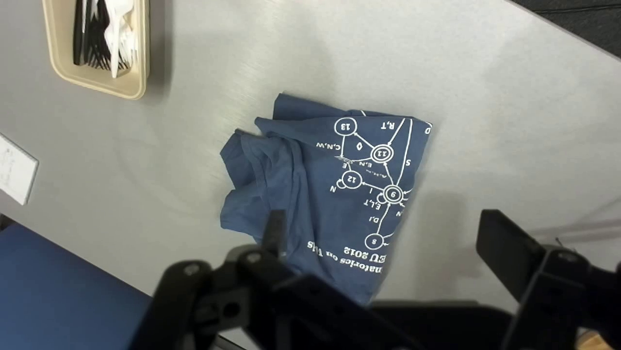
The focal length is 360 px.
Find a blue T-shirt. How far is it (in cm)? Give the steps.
Location: (328, 166)
Edge pixels: (222, 150), (401, 215)
Size in pixels = sqrt((401 - 222)^2 + (215 - 150)^2) = 190 px
Actual size: about 27.9 cm
Distance from the camera = focal length * actual size / size in pixels = 360 * 27.9 / 190 = 52.9 cm
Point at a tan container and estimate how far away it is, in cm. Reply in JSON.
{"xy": [126, 86], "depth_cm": 51.3}
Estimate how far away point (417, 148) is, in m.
0.45
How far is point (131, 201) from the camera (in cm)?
65.7
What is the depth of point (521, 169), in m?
0.46
